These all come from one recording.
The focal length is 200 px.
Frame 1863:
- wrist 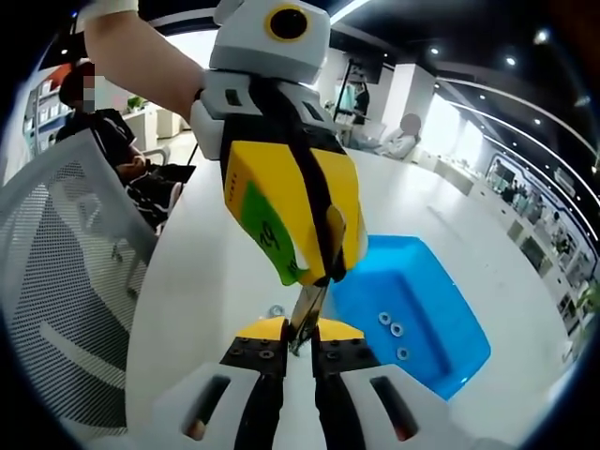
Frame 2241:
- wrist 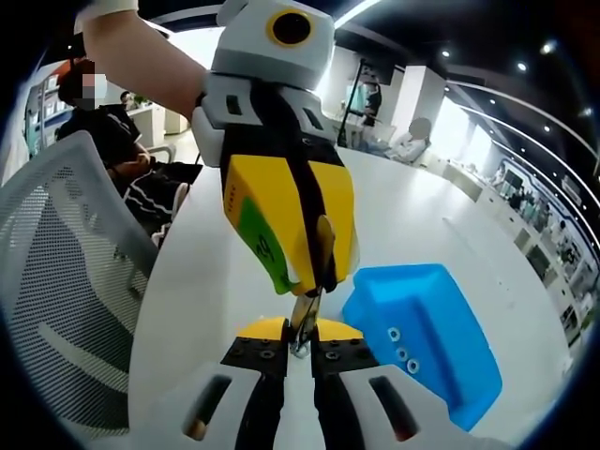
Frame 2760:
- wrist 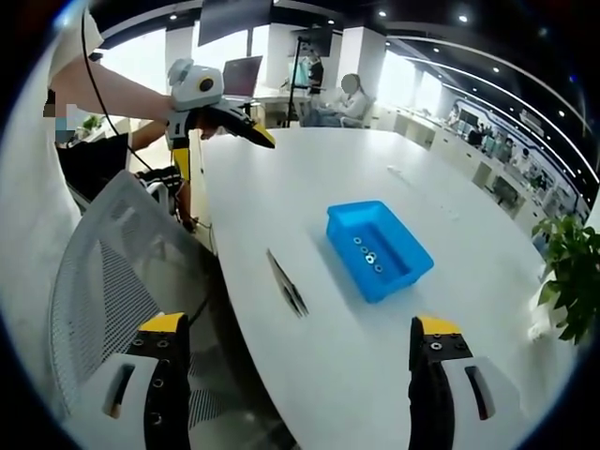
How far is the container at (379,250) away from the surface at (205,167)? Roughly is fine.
Approx. 494 mm.
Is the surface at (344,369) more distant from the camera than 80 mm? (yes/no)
Yes.
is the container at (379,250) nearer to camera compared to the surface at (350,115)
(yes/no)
Yes.
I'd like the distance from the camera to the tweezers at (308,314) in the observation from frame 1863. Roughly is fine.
Approx. 80 mm.
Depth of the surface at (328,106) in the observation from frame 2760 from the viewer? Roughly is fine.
Approx. 2422 mm.
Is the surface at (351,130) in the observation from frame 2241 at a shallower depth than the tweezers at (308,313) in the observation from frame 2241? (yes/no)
No.
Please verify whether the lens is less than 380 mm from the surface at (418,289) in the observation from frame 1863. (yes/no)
Yes.
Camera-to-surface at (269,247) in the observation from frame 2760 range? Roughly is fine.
Approx. 317 mm.
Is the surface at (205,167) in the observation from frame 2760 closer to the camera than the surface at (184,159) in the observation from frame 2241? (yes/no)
Yes.
